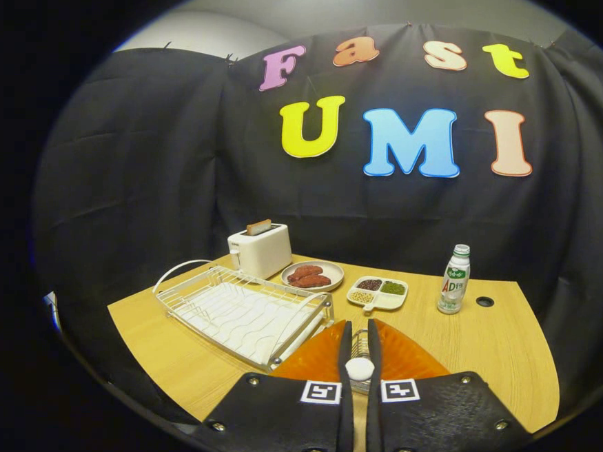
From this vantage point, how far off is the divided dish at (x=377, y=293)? 540 mm.
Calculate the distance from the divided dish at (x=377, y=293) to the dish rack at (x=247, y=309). 341 mm.
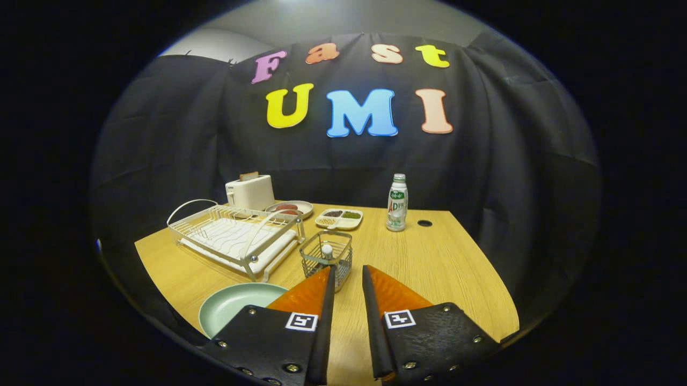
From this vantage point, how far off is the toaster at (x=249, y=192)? 618 mm.
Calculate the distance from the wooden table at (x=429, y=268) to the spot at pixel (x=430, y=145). 652 mm.
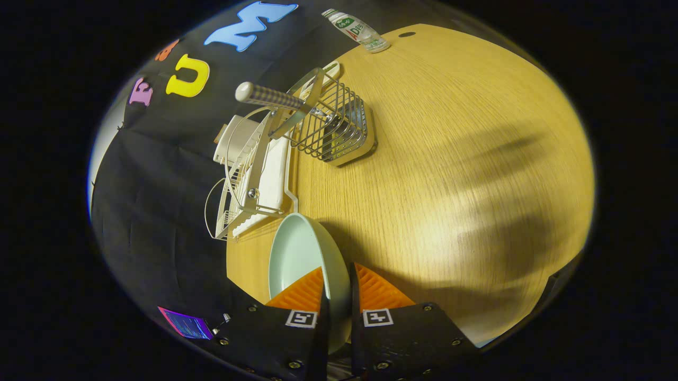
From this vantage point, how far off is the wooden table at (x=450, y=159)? 125 mm.
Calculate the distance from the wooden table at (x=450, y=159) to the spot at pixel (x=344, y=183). 123 mm.
